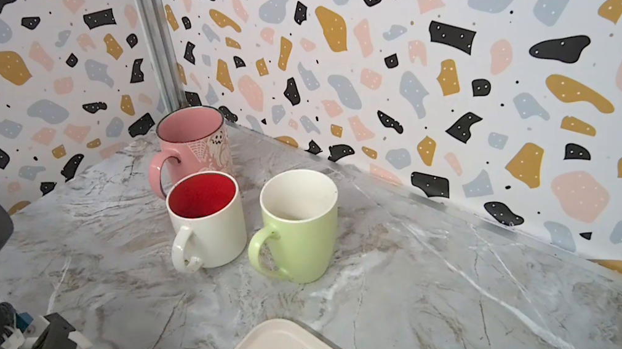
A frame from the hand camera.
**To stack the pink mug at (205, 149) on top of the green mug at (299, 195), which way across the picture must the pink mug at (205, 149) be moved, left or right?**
right

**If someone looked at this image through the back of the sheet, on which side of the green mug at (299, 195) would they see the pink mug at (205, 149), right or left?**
right

